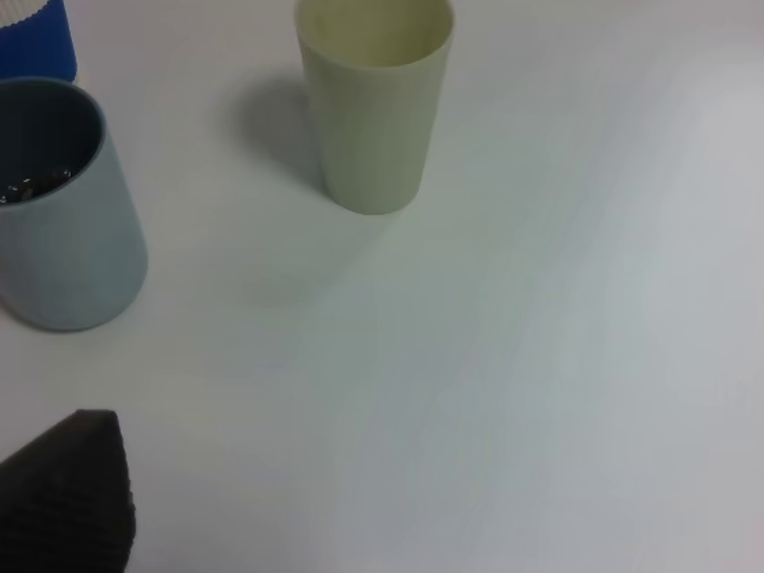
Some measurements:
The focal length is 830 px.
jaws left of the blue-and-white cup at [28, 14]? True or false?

False.

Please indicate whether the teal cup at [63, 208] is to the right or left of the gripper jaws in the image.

Left.

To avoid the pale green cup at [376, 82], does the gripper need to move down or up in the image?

Down.

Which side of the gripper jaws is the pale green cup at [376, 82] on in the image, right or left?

Left.

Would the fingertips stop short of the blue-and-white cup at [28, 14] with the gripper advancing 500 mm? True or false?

False.

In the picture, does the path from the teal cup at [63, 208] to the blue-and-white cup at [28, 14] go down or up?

Up.

